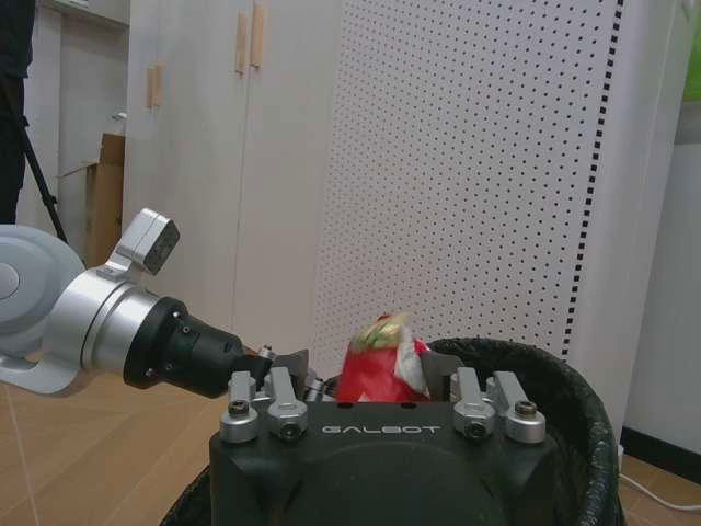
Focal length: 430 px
How much farther off is point (x=151, y=148) than point (x=659, y=275)? Answer in a sentence.
Relative to the camera, point (x=151, y=148) is deeper than point (x=659, y=275) by 85.2 centimetres.

How much is the distance from point (x=633, y=466) to point (x=151, y=148)? Answer in a sentence.
Point (x=633, y=466) and point (x=151, y=148) are 188.0 centimetres apart.

What is the Euclidean distance between point (x=81, y=116) and point (x=160, y=369)? Answer in a sentence.
The segment joining point (x=81, y=116) and point (x=160, y=369) has a length of 263.3 centimetres.

Find the depth of point (x=608, y=313). Answer in a sentence.
The distance between the lens and point (x=608, y=313) is 55.8 centimetres.

